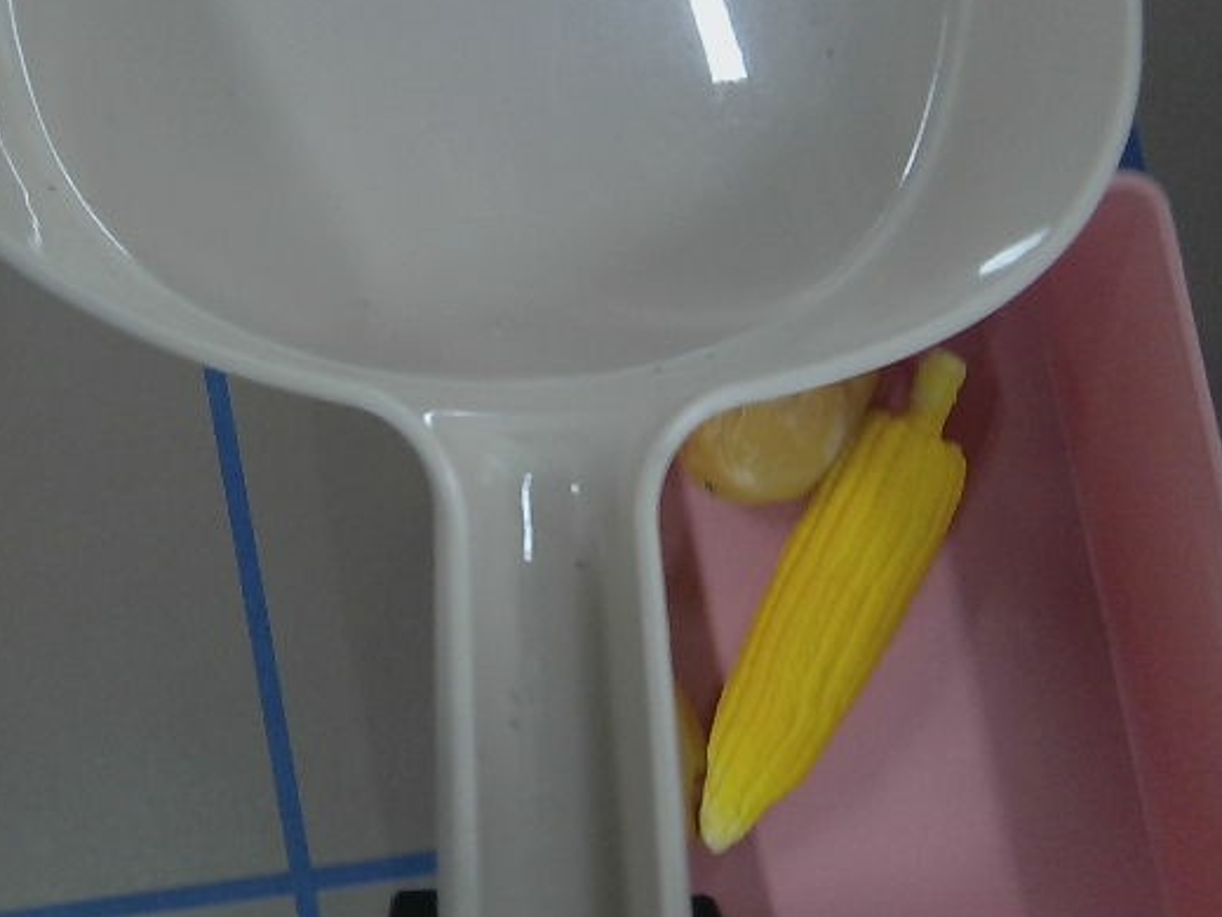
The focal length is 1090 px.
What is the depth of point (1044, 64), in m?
0.19
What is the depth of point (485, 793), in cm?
13.0
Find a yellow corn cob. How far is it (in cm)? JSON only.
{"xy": [877, 523], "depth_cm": 42.8}
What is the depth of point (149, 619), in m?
0.51
